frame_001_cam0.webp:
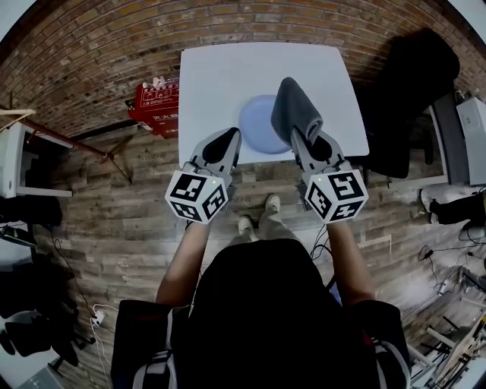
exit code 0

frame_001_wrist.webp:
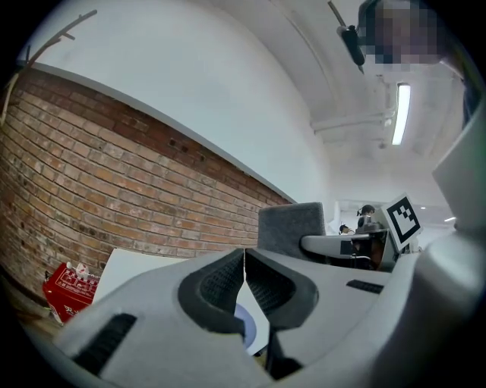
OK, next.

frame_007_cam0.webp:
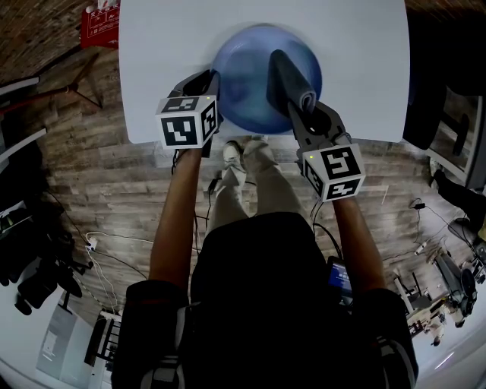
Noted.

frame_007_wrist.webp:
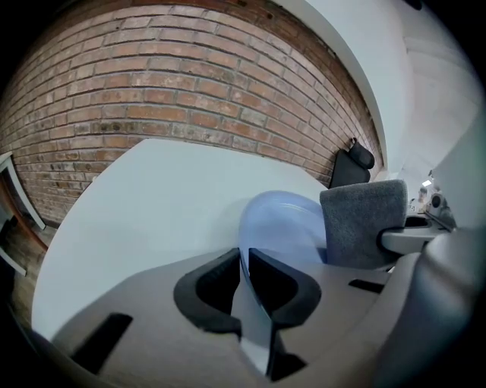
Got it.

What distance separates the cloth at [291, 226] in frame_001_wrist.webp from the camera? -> The distance between the camera and the cloth at [291, 226] in frame_001_wrist.webp comes out to 7.3 in.
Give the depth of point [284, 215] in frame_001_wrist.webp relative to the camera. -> From the lens, point [284, 215] in frame_001_wrist.webp is about 7.8 in away.
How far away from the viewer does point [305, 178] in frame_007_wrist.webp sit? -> Point [305, 178] in frame_007_wrist.webp lies at roughly 19.9 in from the camera.
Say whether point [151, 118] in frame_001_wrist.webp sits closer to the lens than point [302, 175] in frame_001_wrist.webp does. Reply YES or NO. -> YES
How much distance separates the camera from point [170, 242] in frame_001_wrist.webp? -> Point [170, 242] in frame_001_wrist.webp appears at a camera distance of 22.4 in.
